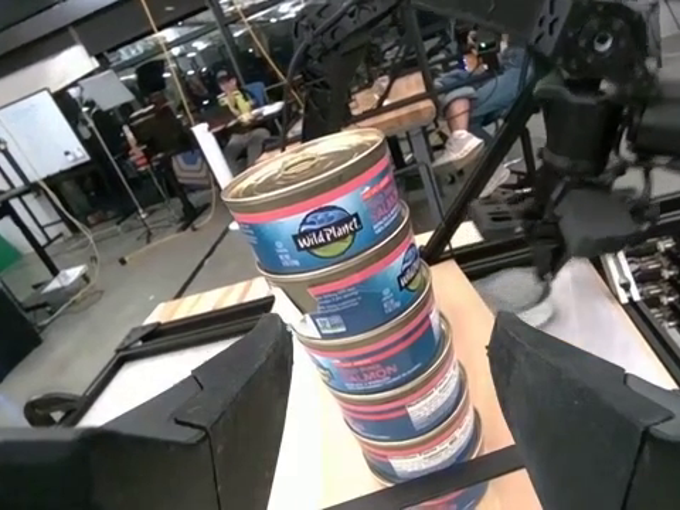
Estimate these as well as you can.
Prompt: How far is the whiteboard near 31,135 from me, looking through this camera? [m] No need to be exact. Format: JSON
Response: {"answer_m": 4.03}

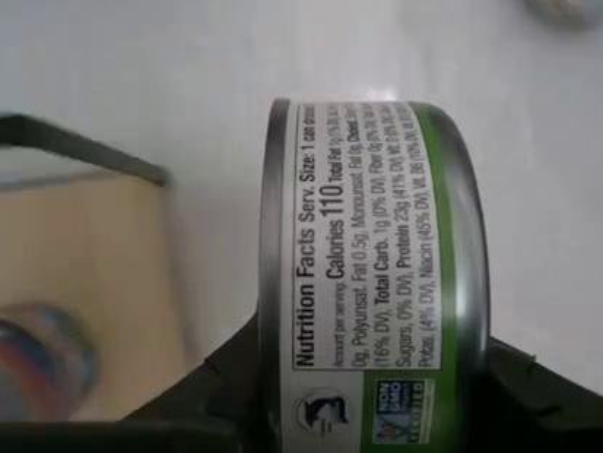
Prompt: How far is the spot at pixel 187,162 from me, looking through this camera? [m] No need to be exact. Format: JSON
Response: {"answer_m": 0.33}

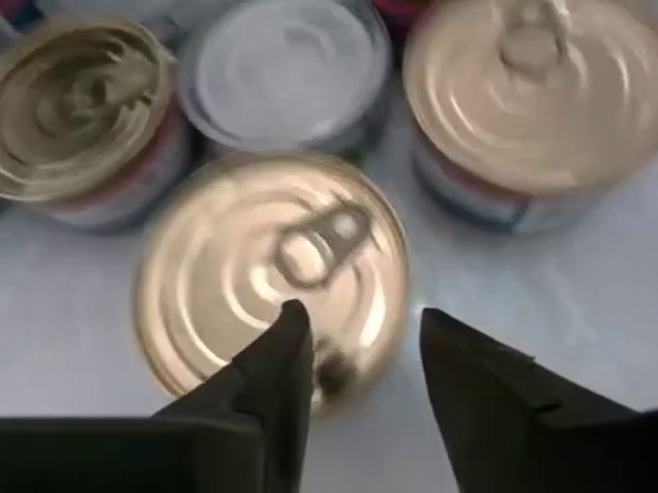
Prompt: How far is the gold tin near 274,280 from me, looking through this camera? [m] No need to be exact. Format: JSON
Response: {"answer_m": 0.13}

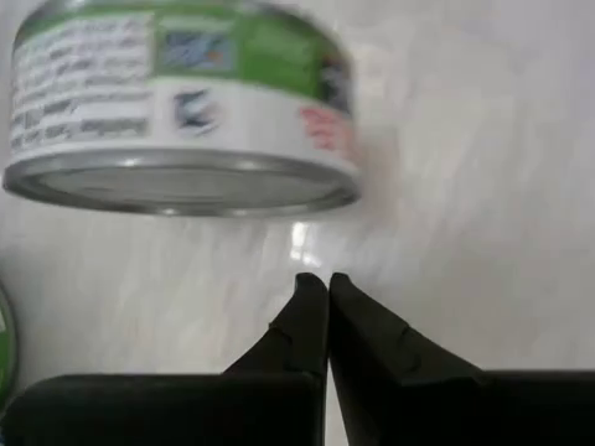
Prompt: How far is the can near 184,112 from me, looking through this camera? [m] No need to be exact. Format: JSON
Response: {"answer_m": 0.06}

